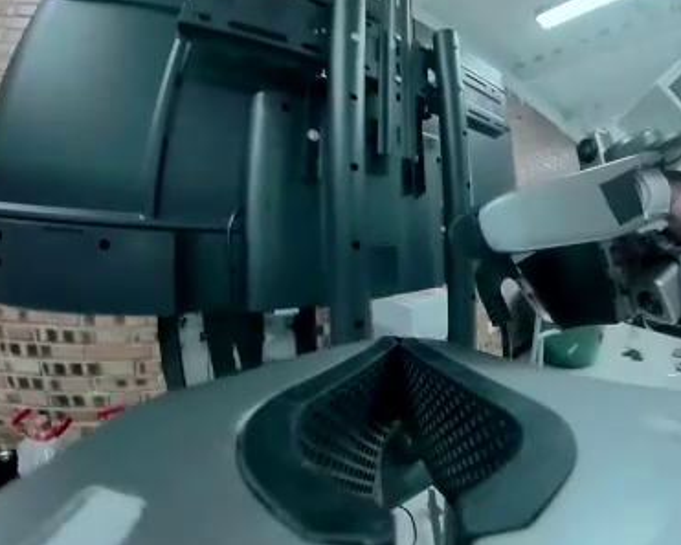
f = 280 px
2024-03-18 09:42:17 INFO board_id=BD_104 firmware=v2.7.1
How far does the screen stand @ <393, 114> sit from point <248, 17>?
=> Around 9.8 inches.
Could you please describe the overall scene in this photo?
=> The photo shows an indoor room with brick walls, seen from a low angle. The back of a large dark panel on upright metal poles fills much of the view, with a white and black robotic arm on the right. In the foreground is a smooth grey surface with a dark, mesh-sided opening.
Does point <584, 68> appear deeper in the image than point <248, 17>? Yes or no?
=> yes
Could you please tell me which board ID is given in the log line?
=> BD_104
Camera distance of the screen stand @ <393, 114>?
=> About 14.5 inches from the camera.
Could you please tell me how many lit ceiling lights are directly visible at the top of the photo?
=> There is one lit ceiling light.
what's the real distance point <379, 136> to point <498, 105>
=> Best guess: 15.7 inches.
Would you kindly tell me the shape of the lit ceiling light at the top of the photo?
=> A long, narrow rectangle
